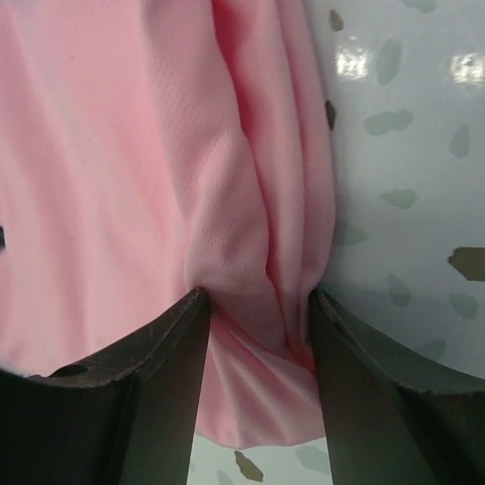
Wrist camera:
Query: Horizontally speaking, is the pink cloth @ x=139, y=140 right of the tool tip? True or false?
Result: False
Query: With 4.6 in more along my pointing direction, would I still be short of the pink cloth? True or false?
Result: False
